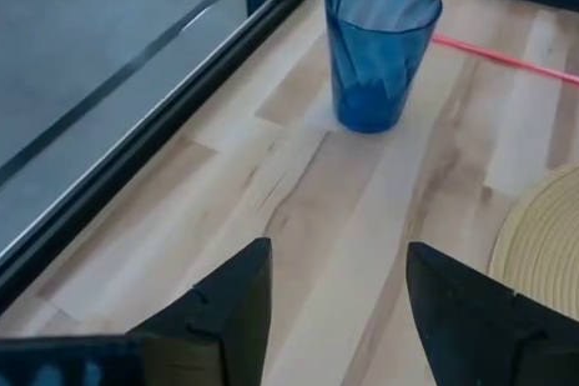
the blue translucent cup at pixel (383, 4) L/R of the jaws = right
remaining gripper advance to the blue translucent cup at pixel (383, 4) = 11.0 inches
